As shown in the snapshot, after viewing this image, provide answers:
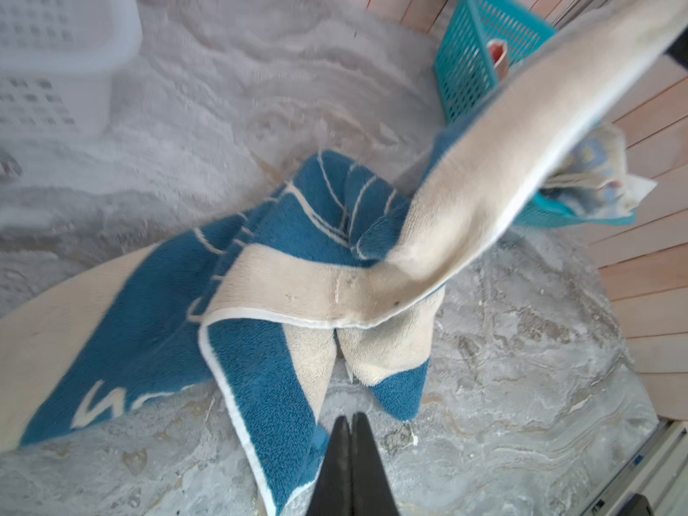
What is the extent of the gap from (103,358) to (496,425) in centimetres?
37.6

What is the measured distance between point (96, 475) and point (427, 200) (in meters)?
0.262

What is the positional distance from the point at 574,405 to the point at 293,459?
40.8 cm

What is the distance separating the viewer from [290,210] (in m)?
0.233

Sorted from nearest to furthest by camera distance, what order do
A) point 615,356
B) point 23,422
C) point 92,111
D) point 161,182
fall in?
point 23,422 → point 92,111 → point 161,182 → point 615,356

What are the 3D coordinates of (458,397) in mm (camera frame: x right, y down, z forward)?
(127, 145, 314)

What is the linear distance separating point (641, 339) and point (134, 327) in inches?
31.21

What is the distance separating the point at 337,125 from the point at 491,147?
9.44 inches

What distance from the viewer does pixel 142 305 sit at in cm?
20.6

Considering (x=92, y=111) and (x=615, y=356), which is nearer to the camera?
(x=92, y=111)

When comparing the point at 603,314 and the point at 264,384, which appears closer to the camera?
the point at 264,384

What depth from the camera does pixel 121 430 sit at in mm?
196

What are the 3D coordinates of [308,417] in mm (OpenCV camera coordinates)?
(-27, 112, 216)

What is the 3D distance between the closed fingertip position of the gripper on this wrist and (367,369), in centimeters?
16.9

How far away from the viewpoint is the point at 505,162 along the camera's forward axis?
0.158 meters

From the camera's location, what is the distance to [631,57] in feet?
0.497

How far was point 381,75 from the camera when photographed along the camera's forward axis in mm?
430

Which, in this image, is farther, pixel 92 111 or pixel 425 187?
pixel 92 111

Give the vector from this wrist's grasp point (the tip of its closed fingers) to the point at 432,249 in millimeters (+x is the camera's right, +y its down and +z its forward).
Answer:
(52, -58, 82)

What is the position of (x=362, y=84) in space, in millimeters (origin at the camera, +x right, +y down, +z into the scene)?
(26, -225, 405)

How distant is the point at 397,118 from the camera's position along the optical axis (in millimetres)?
415

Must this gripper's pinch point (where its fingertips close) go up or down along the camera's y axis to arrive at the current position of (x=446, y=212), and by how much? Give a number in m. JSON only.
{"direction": "up", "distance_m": 0.078}

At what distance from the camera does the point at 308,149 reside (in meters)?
0.332

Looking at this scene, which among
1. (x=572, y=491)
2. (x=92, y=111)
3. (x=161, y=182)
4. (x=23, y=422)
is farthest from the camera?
(x=572, y=491)

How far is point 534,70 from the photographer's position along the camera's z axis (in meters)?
0.163

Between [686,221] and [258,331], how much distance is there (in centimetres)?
70.5

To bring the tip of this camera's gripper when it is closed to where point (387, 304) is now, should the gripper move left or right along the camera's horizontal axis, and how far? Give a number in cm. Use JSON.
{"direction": "right", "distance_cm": 3.0}
